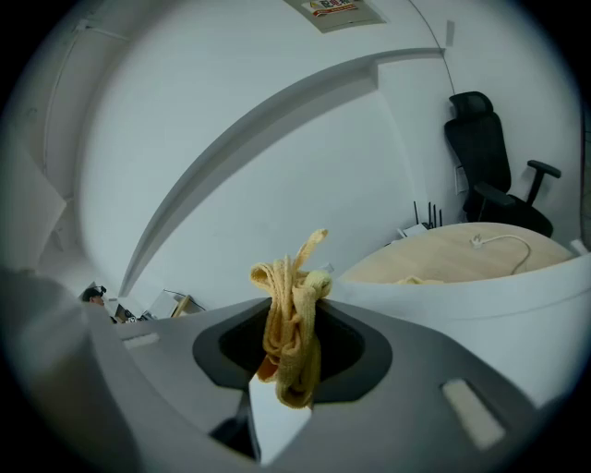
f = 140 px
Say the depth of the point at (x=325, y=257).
About 104.6 centimeters.
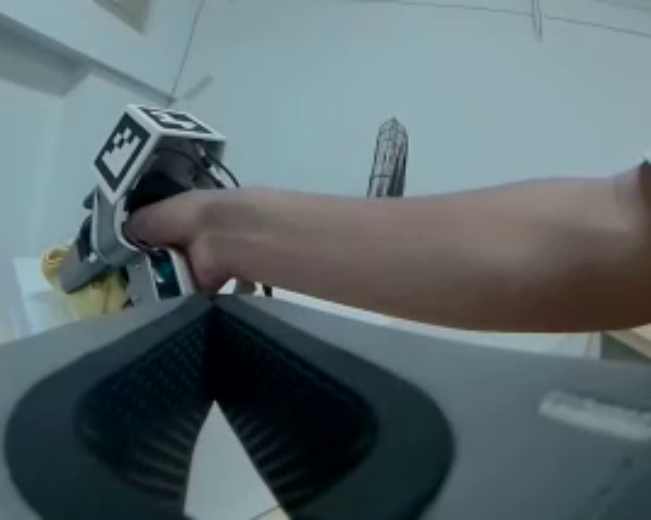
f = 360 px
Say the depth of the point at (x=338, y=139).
About 174.8 centimeters.
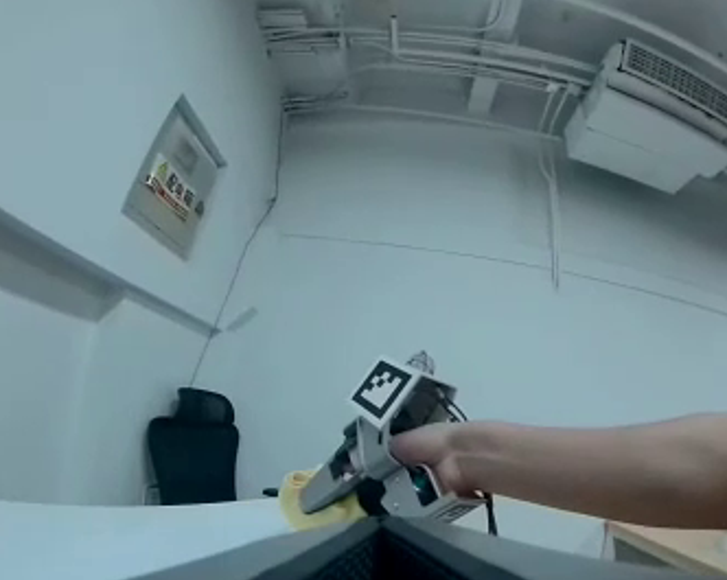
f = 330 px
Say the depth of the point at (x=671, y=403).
About 149.3 centimeters.
